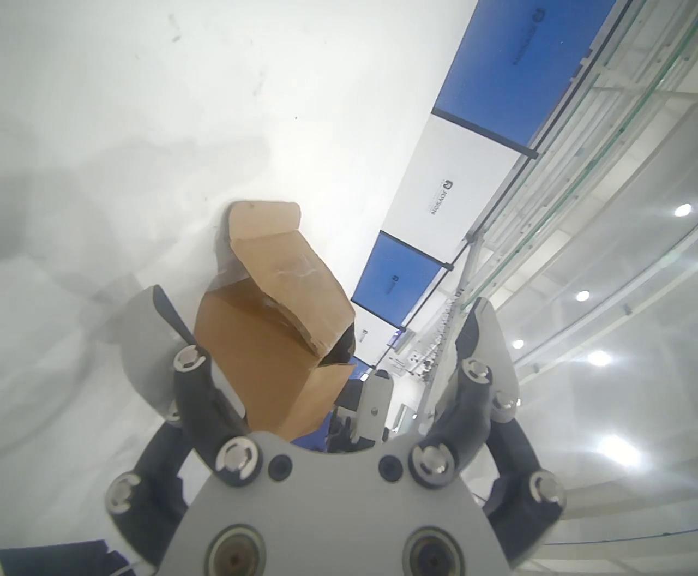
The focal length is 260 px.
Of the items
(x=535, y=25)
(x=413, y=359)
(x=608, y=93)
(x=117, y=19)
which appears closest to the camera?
(x=117, y=19)

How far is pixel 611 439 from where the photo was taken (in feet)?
10.655

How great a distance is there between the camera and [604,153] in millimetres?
3720

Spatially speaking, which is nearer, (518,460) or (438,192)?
(518,460)

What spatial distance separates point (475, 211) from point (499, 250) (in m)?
3.212

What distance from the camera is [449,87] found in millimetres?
2337

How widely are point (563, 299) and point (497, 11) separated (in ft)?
14.152

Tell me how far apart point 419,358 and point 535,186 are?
4318mm

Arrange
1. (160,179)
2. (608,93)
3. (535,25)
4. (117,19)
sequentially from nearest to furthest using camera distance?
(117,19), (160,179), (535,25), (608,93)

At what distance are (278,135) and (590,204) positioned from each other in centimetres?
602.2

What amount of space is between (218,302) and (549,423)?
5.714 metres

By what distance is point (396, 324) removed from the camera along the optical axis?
3.955 metres

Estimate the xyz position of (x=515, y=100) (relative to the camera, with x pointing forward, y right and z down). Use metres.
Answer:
(2.108, 1.509, -1.602)

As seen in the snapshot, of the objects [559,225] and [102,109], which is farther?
[559,225]

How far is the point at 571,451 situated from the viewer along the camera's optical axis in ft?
11.942

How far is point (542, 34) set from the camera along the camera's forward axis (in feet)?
5.922

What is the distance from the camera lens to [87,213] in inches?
3.14

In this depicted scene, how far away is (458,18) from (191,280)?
0.406m

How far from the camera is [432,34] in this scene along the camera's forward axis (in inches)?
9.59

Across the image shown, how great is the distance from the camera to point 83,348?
0.102 metres

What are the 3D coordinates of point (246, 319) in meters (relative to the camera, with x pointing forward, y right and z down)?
(0.145, -0.051, 0.017)

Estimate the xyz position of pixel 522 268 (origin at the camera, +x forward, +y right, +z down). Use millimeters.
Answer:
(5169, 3701, -398)

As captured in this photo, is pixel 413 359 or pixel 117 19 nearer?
pixel 117 19
